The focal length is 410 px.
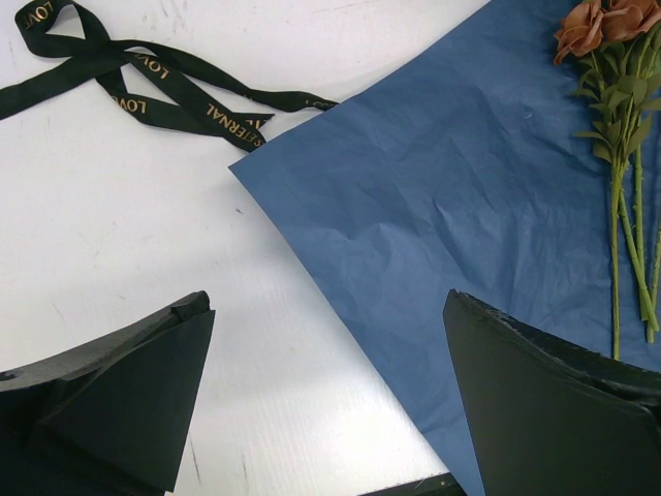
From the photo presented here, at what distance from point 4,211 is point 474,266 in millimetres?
430

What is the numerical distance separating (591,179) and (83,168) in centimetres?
48.0

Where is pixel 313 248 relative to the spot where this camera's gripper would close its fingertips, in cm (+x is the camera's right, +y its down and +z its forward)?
(-1.3, -2.1, 15.2)

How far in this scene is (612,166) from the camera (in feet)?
1.25

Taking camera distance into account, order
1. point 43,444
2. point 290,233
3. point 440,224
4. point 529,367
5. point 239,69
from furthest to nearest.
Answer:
point 239,69, point 440,224, point 290,233, point 529,367, point 43,444

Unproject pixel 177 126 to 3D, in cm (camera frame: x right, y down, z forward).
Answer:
(-14.5, -11.9, 37.5)

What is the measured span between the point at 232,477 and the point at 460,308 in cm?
31.9

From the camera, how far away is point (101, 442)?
78mm

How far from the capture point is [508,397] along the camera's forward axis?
97 mm

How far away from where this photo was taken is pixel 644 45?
0.35m

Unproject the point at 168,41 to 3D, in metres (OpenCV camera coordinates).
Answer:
(-0.157, -0.202, 0.382)

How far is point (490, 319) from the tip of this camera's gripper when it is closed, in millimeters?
59

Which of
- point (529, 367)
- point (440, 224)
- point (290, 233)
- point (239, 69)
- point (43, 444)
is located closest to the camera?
point (43, 444)

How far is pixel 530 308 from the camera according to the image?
0.37m

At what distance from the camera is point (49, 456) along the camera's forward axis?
64 millimetres

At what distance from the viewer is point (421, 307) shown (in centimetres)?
34.9

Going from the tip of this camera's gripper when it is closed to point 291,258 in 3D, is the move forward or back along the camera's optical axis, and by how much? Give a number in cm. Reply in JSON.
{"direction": "forward", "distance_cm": 22.4}

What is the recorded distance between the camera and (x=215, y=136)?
14.93 inches

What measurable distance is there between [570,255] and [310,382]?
0.887 ft

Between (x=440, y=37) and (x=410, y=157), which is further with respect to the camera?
(x=440, y=37)

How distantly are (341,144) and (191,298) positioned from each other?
0.771 feet

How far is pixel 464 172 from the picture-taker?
14.34 inches

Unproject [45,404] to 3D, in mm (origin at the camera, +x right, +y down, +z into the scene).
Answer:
(-45, 23, 63)

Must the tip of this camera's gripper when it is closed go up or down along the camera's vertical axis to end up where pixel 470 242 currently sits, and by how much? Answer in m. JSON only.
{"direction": "up", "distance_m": 0.028}

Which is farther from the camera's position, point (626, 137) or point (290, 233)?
point (626, 137)

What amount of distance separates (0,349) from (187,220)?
0.665ft
